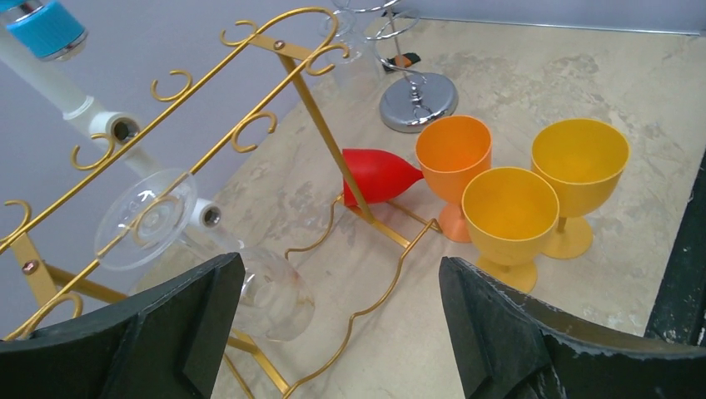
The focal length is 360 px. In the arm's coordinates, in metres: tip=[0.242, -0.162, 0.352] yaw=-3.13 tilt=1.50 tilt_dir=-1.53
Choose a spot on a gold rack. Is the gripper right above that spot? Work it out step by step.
Gold rack: pixel (47, 278)
Where the gripper would land: (447, 395)
Gap right in the image: about -0.195 m
Gap up in the image: about 0.024 m
Image right, in the arm's axes = (cos(yaw), sin(yaw)) = (cos(-3.13), sin(-3.13)) = (-1.000, -0.012)
Image up, in the arm's axes = (-sin(yaw), cos(yaw)) = (0.012, -1.000)
Move = gap right * image right + gap up * image up = -0.195 * (-1.000, -0.012) + 0.024 * (0.012, -1.000) = (0.195, -0.022) m
New position = tip + move = (0.242, -0.162) + (0.195, -0.022) = (0.437, -0.184) m
Distance to move = sqrt(0.195^2 + (-0.022)^2) = 0.196 m
Lined up (within 0.02 m)? 0.196 >= 0.02, so no
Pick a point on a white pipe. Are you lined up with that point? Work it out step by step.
White pipe: pixel (87, 115)
Where the gripper would land: (447, 395)
Gap right in the image: about -0.272 m
Gap up in the image: about 0.205 m
Image right, in the arm's axes = (cos(yaw), sin(yaw)) = (cos(-3.13), sin(-3.13)) = (-1.000, -0.012)
Image up, in the arm's axes = (-sin(yaw), cos(yaw)) = (0.012, -1.000)
Move = gap right * image right + gap up * image up = -0.272 * (-1.000, -0.012) + 0.205 * (0.012, -1.000) = (0.274, -0.202) m
New position = tip + move = (0.242, -0.162) + (0.274, -0.202) = (0.516, -0.364) m
Distance to move = sqrt(0.274^2 + (-0.202)^2) = 0.340 m
Lined up (within 0.02 m)? 0.340 >= 0.02, so no
